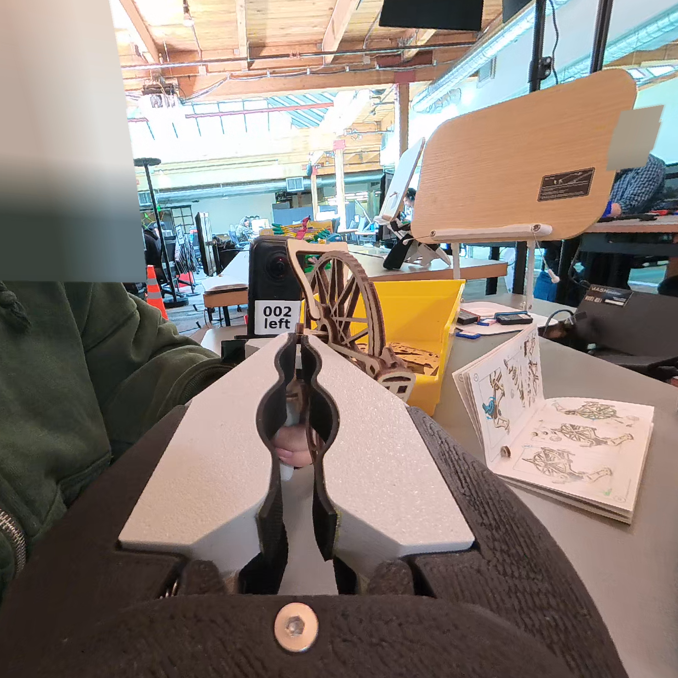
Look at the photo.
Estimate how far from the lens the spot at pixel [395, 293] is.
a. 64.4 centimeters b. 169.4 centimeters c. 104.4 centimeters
a
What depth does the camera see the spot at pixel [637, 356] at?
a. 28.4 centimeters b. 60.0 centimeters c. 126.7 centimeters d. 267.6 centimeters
b
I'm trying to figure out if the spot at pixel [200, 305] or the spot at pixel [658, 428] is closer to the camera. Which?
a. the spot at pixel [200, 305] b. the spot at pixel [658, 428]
b
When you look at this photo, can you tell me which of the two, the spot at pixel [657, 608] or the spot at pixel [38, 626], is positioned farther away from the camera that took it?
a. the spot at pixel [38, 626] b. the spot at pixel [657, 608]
b
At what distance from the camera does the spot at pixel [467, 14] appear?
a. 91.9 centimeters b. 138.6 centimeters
a
